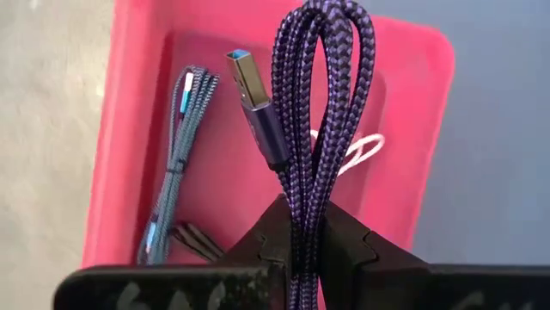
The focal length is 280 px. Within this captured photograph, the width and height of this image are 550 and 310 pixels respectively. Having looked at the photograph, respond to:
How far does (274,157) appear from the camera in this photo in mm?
84

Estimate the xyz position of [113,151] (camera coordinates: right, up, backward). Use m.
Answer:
(-0.102, 0.004, -0.172)

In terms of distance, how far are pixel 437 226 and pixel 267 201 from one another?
14.5 centimetres

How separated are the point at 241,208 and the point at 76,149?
1164 mm

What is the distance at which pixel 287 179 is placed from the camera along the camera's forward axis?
8.7 cm

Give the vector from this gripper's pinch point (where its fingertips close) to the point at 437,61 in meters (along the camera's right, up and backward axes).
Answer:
(0.084, 0.075, -0.052)

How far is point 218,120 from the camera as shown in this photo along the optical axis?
22.4 cm

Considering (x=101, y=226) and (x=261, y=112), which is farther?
(x=101, y=226)

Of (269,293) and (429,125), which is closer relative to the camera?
(269,293)

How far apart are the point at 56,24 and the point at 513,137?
1.429 m

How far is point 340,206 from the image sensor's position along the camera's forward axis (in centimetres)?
22.6

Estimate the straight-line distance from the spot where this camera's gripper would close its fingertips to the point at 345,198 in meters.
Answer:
0.126

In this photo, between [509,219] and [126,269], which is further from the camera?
[509,219]

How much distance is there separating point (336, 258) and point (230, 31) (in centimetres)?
18.2

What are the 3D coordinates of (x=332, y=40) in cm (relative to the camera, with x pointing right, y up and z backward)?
(1.4, 3.0, -7.2)

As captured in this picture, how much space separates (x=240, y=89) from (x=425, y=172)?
123mm

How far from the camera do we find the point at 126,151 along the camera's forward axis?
0.183 m

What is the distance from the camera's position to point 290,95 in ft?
0.271

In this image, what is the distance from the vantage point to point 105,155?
0.168 meters

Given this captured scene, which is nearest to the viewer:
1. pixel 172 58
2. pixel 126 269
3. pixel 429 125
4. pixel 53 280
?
pixel 126 269

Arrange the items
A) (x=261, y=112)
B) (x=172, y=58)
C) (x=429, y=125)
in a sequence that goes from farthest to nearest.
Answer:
(x=172, y=58)
(x=429, y=125)
(x=261, y=112)

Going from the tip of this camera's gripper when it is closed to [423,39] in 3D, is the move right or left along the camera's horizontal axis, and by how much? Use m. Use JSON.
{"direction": "right", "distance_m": 0.076}

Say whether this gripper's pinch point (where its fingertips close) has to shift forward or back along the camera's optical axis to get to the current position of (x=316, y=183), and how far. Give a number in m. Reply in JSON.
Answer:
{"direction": "back", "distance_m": 0.026}

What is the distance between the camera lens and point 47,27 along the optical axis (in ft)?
3.489

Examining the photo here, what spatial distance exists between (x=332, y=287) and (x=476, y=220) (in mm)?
223

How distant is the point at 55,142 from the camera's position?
1099 mm

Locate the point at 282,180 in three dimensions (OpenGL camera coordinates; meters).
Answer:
(0.001, -0.007, -0.088)
